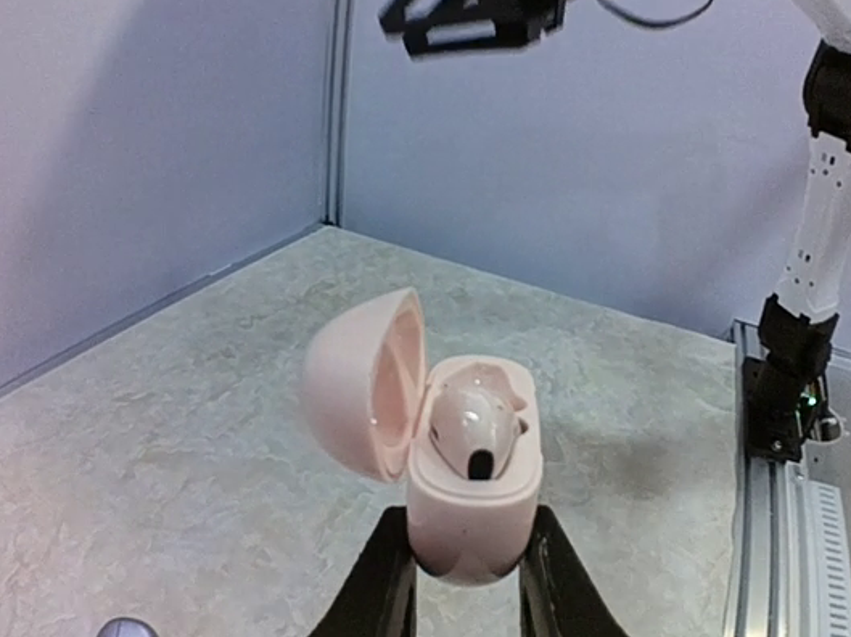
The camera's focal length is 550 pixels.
Assess: is the earbud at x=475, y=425 too wide for a finger spread of 3 cm? Reply YES or NO. -> NO
Could you work out how the earbud at x=475, y=425 must move to reach the pale pink charging case at x=367, y=388, in terms of the camera's left/right, up/down and forward/back? Answer in cm. -> 1.5 cm left, 0.6 cm up, 0.2 cm back
